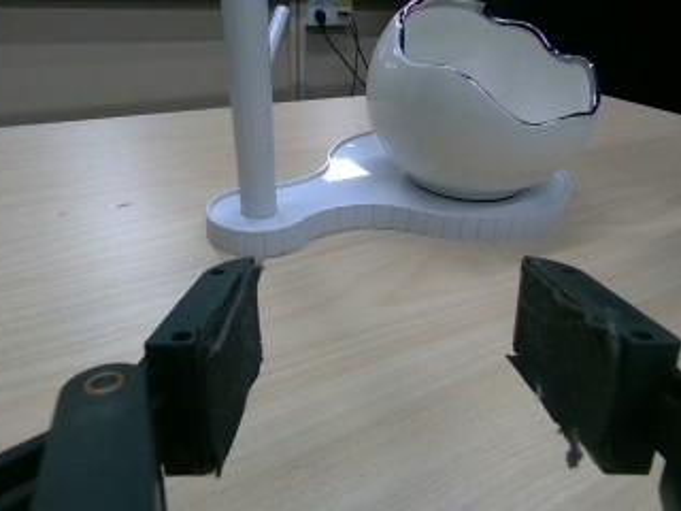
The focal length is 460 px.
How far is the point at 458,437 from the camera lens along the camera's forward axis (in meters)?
0.15

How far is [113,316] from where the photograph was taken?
0.19 metres

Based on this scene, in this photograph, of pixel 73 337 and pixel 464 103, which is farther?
pixel 464 103

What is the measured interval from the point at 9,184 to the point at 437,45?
0.29 m

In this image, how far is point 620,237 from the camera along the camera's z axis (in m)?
0.27

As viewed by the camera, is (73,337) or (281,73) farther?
(281,73)

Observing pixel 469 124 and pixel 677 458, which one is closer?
pixel 677 458

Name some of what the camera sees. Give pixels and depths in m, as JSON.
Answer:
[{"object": "bowl", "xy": [479, 103], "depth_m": 0.219}]

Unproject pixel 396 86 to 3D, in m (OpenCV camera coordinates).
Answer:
(0.030, -0.088, 0.239)

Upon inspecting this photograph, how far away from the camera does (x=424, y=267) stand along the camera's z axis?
23.7 centimetres

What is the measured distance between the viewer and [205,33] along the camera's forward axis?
1362mm

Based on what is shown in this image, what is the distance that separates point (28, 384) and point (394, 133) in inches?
7.91

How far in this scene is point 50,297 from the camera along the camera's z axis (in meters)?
0.20

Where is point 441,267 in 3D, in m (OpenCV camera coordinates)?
(0.052, 0.006, 0.238)

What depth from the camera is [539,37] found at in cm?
27.8

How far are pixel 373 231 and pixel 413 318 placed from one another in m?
0.08

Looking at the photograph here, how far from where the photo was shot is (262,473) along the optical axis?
0.448 ft

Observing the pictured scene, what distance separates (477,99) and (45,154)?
0.32 m
